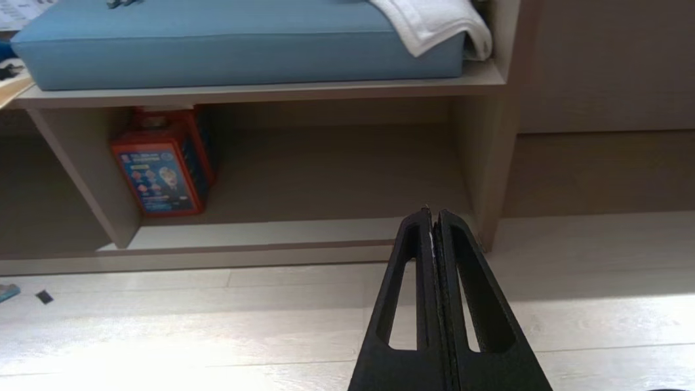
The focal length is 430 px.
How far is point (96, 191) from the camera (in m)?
0.835
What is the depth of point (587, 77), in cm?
124.6
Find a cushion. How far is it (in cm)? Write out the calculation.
Pixel: (156, 43)
Edges: (12, 44), (463, 44)
Size in the image = 463 - 12 = 451 px
Real size: about 69.8 cm
Depth = focal length * real size / size in the image = 430 * 69.8 / 451 = 66.5 cm
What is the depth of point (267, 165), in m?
1.138
